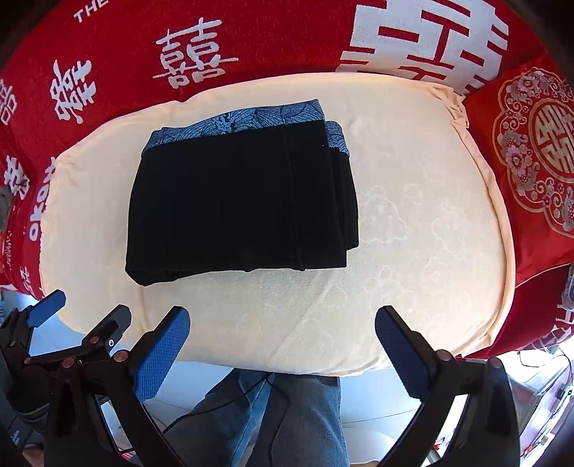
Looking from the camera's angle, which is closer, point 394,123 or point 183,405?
point 394,123

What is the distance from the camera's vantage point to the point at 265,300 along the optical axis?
0.872 ft

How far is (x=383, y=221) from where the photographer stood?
27.0 centimetres

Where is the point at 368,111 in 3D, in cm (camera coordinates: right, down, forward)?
(14.6, -23.3, 31.1)

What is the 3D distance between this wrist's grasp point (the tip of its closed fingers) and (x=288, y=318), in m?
0.138

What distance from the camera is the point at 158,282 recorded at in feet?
0.915

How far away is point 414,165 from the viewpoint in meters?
0.283

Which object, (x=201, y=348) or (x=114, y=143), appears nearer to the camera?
(x=201, y=348)

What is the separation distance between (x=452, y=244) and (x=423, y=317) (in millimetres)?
115

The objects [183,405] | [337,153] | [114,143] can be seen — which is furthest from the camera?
[183,405]

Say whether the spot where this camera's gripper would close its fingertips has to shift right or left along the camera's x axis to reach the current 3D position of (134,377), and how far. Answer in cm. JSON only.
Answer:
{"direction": "left", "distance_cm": 5.2}

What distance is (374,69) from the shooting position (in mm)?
305

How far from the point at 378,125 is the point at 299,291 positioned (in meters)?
0.293

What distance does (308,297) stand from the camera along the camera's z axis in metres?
0.262

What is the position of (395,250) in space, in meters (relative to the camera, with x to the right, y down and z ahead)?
(0.141, 0.005, 0.257)

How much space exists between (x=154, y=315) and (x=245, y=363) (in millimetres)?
151

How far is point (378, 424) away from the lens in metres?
0.724

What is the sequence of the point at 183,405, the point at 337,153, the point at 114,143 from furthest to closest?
the point at 183,405 → the point at 114,143 → the point at 337,153

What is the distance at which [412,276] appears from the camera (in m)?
0.247

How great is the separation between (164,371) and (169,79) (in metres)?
0.510

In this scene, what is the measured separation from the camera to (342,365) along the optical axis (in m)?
0.248

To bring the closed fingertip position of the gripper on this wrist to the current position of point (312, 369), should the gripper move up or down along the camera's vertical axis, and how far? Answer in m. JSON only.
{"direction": "down", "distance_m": 0.118}

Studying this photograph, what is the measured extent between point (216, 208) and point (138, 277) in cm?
15.9

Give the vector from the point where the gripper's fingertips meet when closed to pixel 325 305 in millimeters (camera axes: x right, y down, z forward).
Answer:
(48, 33, 128)

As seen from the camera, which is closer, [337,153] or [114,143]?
[337,153]

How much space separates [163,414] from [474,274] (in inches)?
53.28

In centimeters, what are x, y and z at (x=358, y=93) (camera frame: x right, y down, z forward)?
(13.6, -28.0, 32.0)
